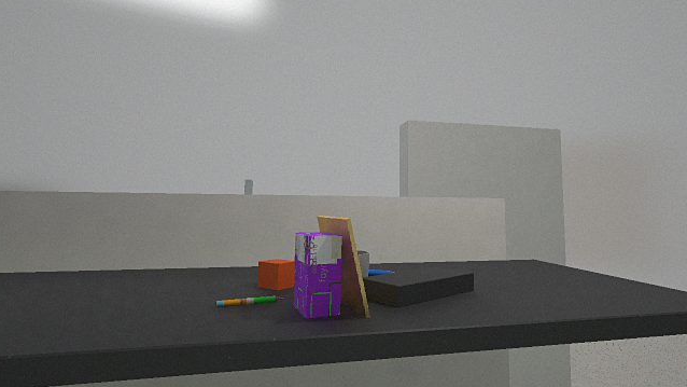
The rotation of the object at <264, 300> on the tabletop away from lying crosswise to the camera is 20 degrees.
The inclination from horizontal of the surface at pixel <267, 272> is 90 degrees.
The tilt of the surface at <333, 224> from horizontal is 77 degrees.
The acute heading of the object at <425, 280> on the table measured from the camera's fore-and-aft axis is 53 degrees.
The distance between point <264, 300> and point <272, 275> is 10 centimeters.
